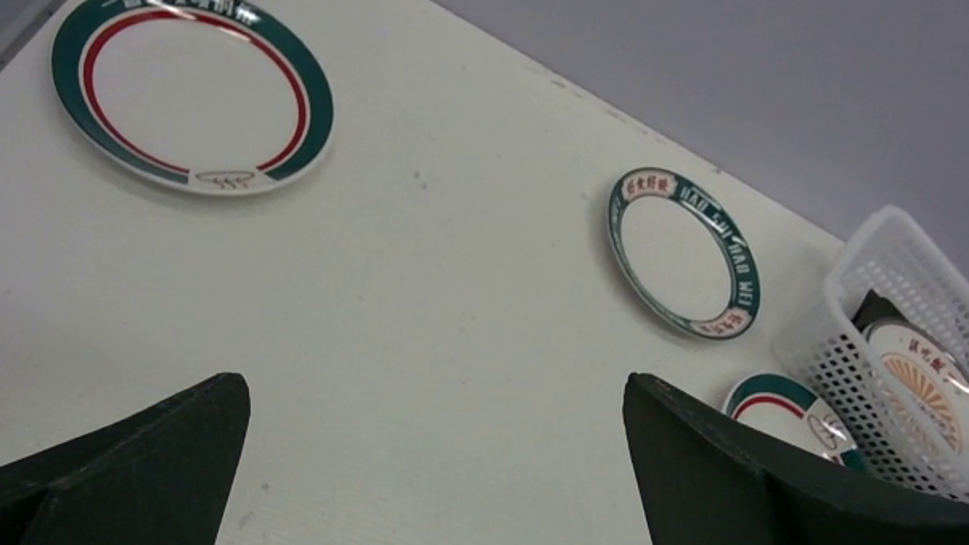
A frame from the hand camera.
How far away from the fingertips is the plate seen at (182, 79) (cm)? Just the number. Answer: 43.1
